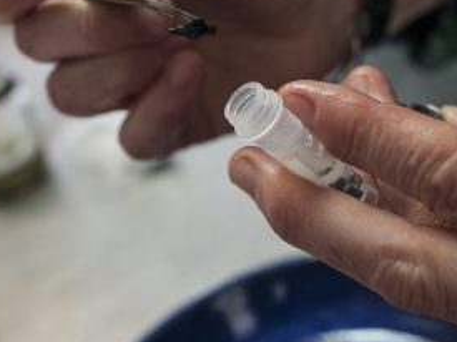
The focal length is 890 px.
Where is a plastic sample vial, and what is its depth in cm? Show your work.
Position in the image: (291, 141)
Opposite edges: (230, 97), (374, 203)
Size in pixels = √((374 − 230)² + (203 − 97)²) = 179 px
Real size ≈ 4.6 cm
Depth = focal length × real size ÷ size in pixels = 890 × 4.6 ÷ 179 = 22.9 cm
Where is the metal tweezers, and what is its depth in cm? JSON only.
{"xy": [133, 0], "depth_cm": 27.7}
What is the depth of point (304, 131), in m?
0.232
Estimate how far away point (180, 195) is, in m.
0.401
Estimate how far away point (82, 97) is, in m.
0.316
